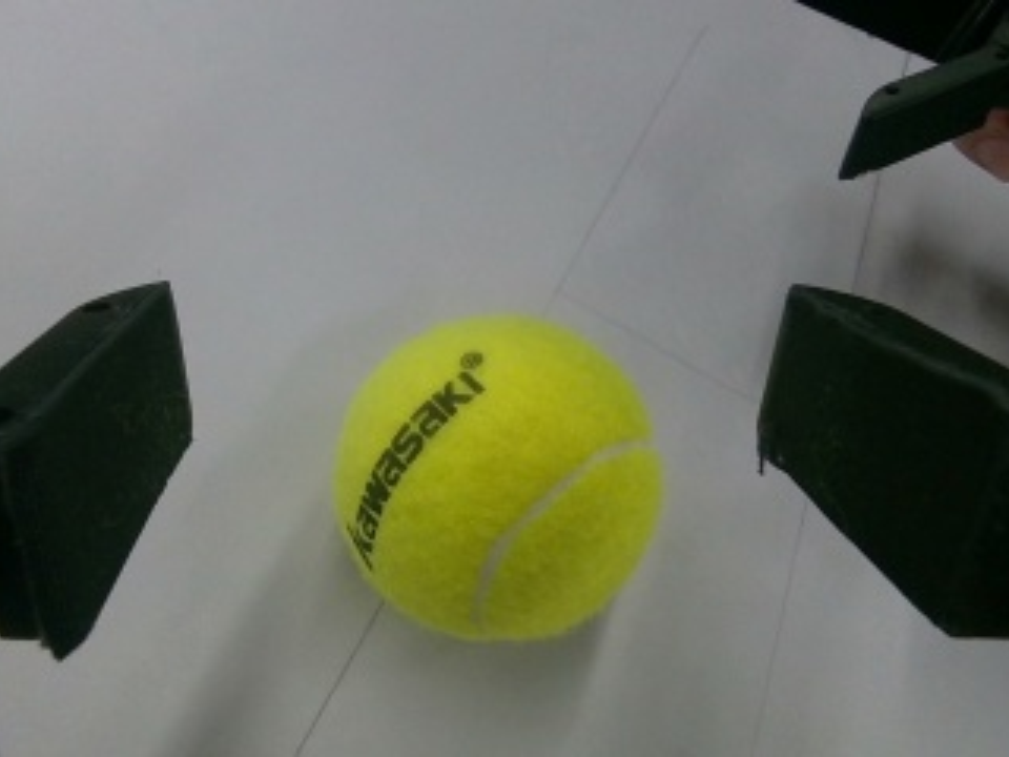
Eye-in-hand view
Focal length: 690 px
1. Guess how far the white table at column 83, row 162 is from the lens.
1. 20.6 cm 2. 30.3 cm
1
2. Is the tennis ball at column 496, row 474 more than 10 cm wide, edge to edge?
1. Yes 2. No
2
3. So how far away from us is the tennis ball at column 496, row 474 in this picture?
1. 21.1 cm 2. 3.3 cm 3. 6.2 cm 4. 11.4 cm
4
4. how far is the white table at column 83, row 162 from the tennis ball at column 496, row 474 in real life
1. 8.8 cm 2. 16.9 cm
2
